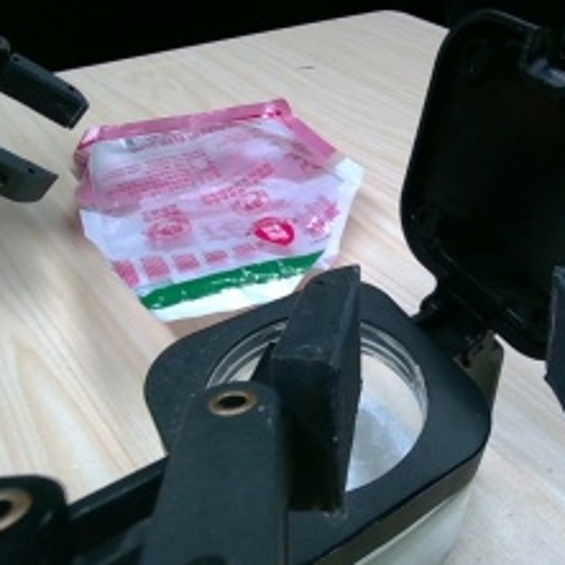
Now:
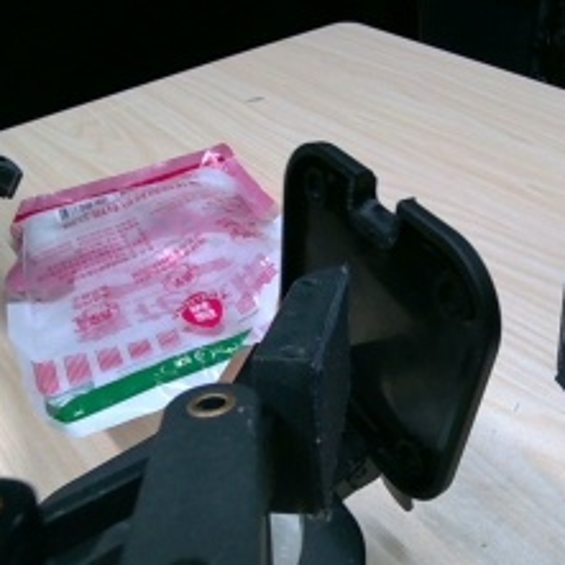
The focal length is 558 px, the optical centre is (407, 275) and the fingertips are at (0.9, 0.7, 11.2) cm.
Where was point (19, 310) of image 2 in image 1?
[91, 218]
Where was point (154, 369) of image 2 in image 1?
[231, 274]
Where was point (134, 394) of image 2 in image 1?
[212, 293]
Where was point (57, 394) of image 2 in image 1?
[137, 287]
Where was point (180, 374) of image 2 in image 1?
[255, 282]
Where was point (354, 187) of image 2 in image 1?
[529, 46]
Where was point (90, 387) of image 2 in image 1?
[169, 283]
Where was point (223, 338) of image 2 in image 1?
[296, 256]
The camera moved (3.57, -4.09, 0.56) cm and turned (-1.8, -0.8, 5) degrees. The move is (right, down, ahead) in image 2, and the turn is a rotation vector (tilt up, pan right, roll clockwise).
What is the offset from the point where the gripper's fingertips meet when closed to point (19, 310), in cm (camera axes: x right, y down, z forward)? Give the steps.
Match in image 1: (91, 218)
Lens distortion: small
Corrected for the turn = (91, 218) rotated by (1.8, 0.8, -5) degrees = (96, 228)
Disparity in y = 228 - 310 = -82 px
Pixels from centre = 228 - 275 = -47 px
Depth = (focal length * move down - pixels from centre * move ahead) / disparity = (558 * (-4.09) - (-47) * 0.56) / (-82) = (-2282.22 - (-26.32)) / (-82) = -2255.9 / (-82) = 27.5 cm
Right of the camera ~ -19.4 cm
Down from the camera ~ 1.7 cm
From the fingertips = (right, down, depth) - fingertips = (-19.4, 1.7, 27.5) - (0.9, 0.7, 11.2) = (-20.3, 1.0, 16.3) cm
Between the fingers? no
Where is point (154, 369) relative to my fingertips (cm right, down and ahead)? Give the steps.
Match in image 1: (231, 274)
Lens distortion: small
Corrected for the turn = (231, 274) rotated by (1.8, 0.8, -5) degrees = (239, 271)
Disparity in y = 271 - 369 = -98 px
Pixels from centre = 271 - 275 = -4 px
Depth = (focal length * move down - pixels from centre * move ahead) / disparity = (558 * (-4.09) - (-4) * 0.56) / (-98) = (-2282.22 - (-2.24)) / (-98) = -2279.98 / (-98) = 23.3 cm
Right of the camera ~ -10.7 cm
Down from the camera ~ 4.0 cm
From the fingertips = (right, down, depth) - fingertips = (-10.7, 4.0, 23.3) - (0.9, 0.7, 11.2) = (-11.6, 3.3, 12.1) cm
Between the fingers? no
